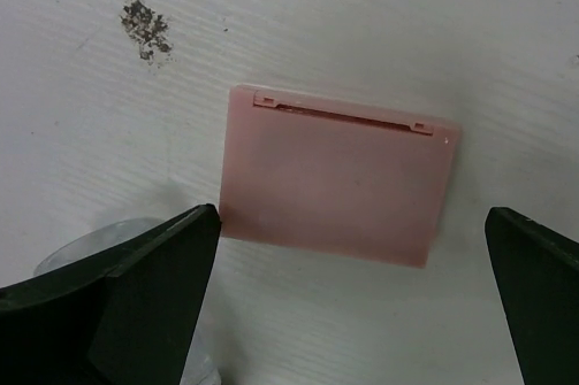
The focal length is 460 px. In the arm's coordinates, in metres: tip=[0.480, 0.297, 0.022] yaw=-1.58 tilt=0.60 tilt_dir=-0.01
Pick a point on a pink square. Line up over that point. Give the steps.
Pink square: pixel (337, 189)
Where the gripper would land: (350, 203)
Gap right in the picture ≈ -0.004 m
Gap up in the picture ≈ 0.005 m
Picture right, in the arm's axes = (cos(yaw), sin(yaw)) = (cos(-1.58), sin(-1.58)) = (-0.009, -1.000)
Picture up, in the arm's axes = (-sin(yaw), cos(yaw)) = (1.000, -0.009)
Move = gap right × picture right + gap up × picture up = -0.004 × (-0.009, -1.000) + 0.005 × (1.000, -0.009) = (0.005, 0.004) m
Target = tip + move = (0.480, 0.297) + (0.005, 0.004) = (0.485, 0.301) m
Distance to move = √(0.005² + 0.004²) = 0.006 m
Already lined up (within 0.02 m)? 0.006 < 0.02, so yes
